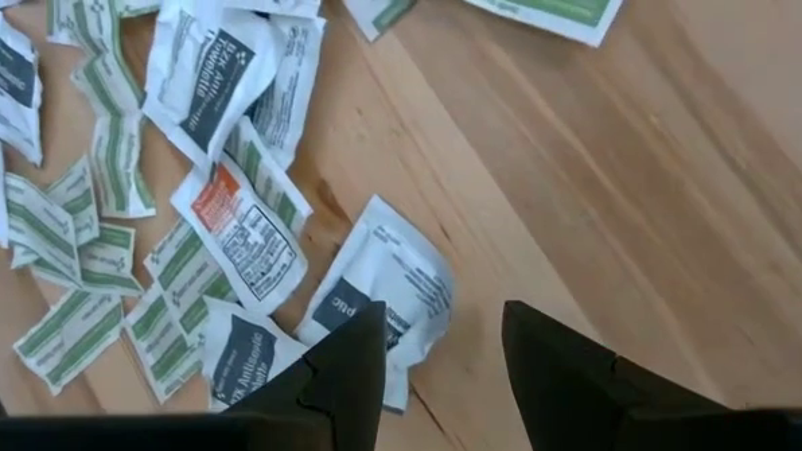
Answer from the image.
L/R offset to the white square packet from the tips?
Left 18 mm.
How far past the fingertips, in the pointing direction, is the white square packet?
Around 26 mm.
